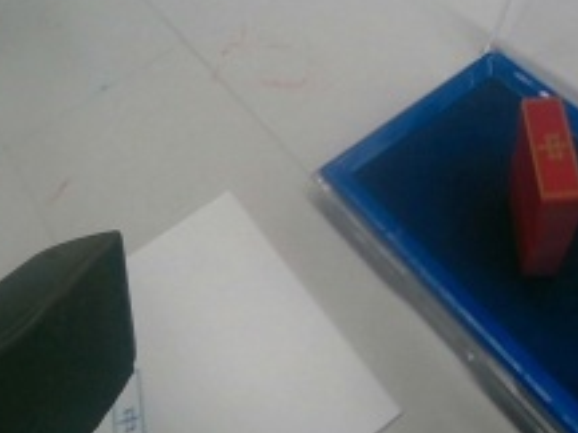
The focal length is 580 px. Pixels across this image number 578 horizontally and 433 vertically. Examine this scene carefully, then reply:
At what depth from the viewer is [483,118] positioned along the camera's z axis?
0.198 metres

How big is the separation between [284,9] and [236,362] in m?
0.168

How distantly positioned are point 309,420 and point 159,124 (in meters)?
0.142

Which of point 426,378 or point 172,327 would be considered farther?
point 172,327

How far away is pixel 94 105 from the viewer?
269 mm

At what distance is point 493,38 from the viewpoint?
233 millimetres

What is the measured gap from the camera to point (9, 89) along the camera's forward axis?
0.288 metres

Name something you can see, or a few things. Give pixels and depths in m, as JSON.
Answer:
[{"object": "block", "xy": [547, 183], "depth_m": 0.132}, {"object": "paper", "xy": [231, 351], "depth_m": 0.192}, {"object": "tray", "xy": [418, 260], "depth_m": 0.175}]

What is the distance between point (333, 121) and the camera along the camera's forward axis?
0.233m

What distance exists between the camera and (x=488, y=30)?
0.240 metres

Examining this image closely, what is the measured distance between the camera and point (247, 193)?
8.84 inches

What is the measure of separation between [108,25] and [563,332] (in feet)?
0.827

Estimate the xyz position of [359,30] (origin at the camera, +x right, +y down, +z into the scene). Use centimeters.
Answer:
(3.2, -8.3, 25.7)

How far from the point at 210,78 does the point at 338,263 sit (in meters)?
0.111

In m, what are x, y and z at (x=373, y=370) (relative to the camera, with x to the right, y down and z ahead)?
(0.026, 0.047, 0.177)

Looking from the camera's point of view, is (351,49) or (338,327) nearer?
(338,327)

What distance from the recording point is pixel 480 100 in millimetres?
202
